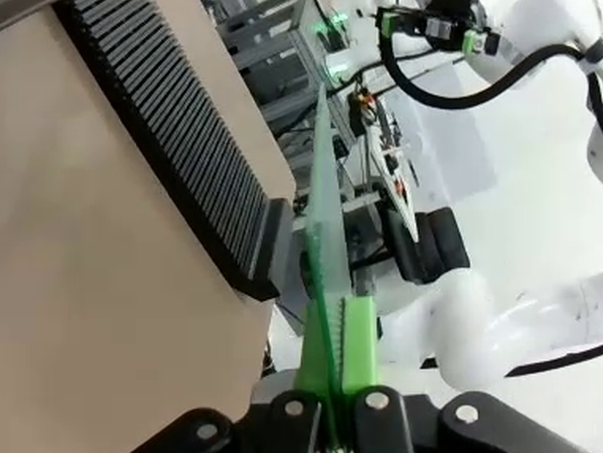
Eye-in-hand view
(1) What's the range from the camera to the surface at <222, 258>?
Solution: 64.4 cm
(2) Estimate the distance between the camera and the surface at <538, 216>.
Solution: 393.2 cm
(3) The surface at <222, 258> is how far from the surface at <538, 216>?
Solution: 375.5 cm
